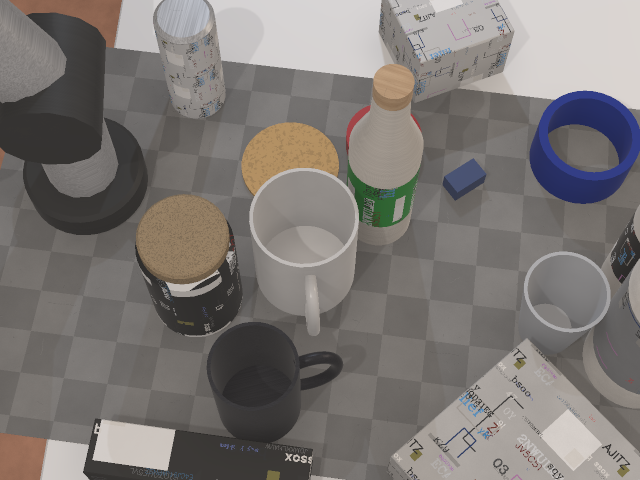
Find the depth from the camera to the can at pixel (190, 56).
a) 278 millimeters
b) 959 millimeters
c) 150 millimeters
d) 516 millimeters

b

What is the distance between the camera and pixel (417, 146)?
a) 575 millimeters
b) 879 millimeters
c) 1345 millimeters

b

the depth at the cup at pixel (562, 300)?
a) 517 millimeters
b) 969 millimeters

b

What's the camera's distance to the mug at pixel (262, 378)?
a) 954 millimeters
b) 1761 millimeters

a

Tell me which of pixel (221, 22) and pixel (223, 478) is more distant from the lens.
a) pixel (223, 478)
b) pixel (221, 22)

b

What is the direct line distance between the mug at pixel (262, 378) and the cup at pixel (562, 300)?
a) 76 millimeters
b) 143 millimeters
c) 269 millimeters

c

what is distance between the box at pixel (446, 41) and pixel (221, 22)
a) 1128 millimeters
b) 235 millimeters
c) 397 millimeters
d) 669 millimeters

b

